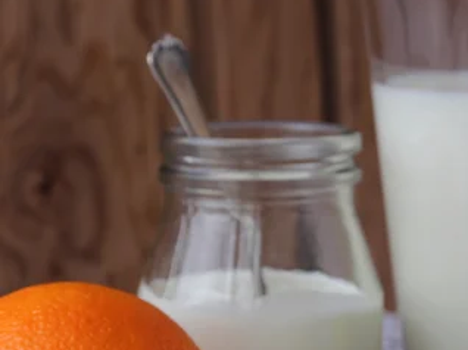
camera depth of the metal spoon in jar @ x=195, y=125: 66 cm.
camera range to the jar of milk @ x=271, y=275: 63 cm.
distance between the metal spoon in jar @ x=195, y=125 and the jar neck @ x=262, y=159: 4 cm.
the jar neck distance to camera: 62 cm.
